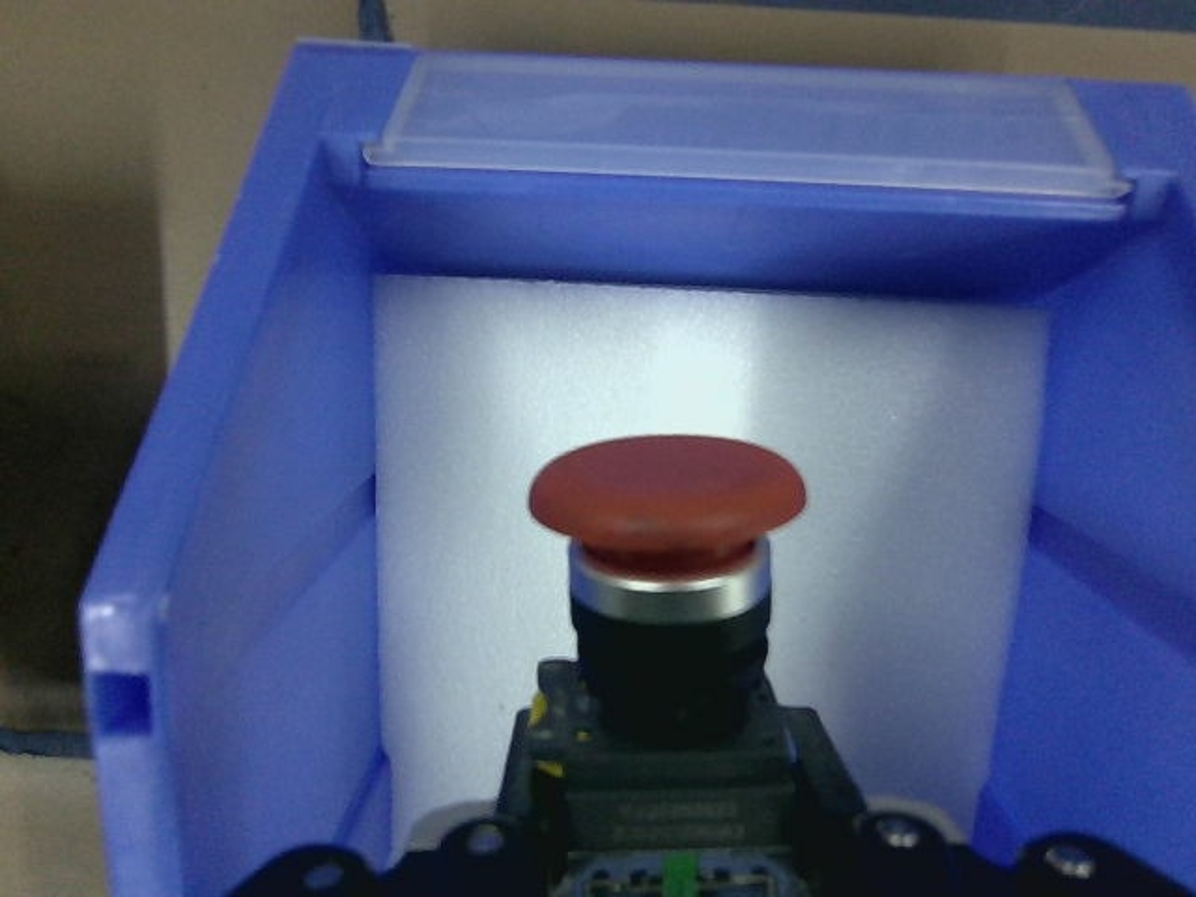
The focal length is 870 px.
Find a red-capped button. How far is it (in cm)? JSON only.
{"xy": [658, 505], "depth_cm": 12.3}
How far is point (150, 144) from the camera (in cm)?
24.2
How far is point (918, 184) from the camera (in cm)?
17.7
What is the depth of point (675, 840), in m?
0.12
